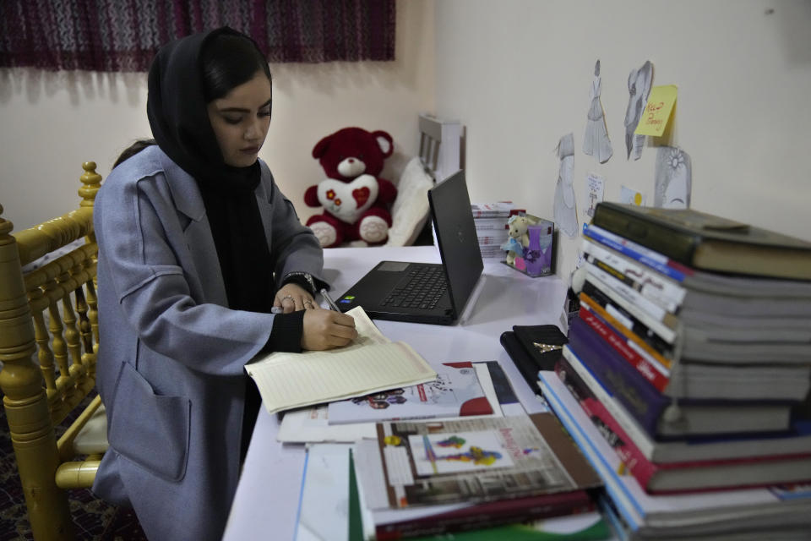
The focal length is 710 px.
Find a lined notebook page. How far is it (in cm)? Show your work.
Pixel: (338, 369)
Edges: (257, 385), (424, 359)
Apparent span = √((424 - 257)² + (385 - 359)²) = 169 px
True span ≈ 23.1 cm
Depth = focal length · true span / apparent span = 710 · 23.1 / 169 = 97.0 cm
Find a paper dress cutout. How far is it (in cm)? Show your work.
Pixel: (596, 123)
Edges: (597, 60), (600, 162)
Apparent span = √((600 - 597)² + (162 - 60)²) = 102 px
True span ≈ 18.0 cm
Depth = focal length · true span / apparent span = 710 · 18.0 / 102 = 125.3 cm
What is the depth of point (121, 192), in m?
1.08
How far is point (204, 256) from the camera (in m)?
1.17
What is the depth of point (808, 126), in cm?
80.4
